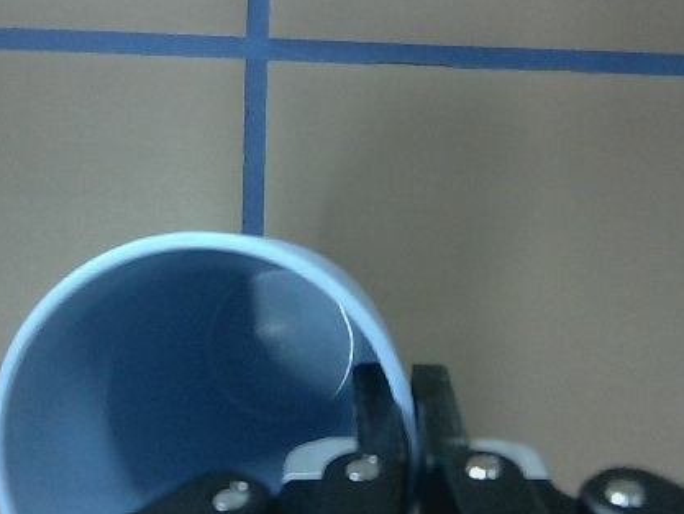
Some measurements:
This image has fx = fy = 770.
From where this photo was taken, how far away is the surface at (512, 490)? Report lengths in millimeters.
I'd say 108 mm.
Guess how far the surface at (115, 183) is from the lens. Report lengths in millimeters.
Depth: 344 mm.
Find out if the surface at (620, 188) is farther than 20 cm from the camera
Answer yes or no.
yes
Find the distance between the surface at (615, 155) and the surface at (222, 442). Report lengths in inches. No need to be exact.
~8 in
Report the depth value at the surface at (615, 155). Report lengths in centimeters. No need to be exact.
The surface at (615, 155) sits about 34 cm away.
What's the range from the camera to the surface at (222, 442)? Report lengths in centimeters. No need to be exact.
Roughly 23 cm from the viewpoint.
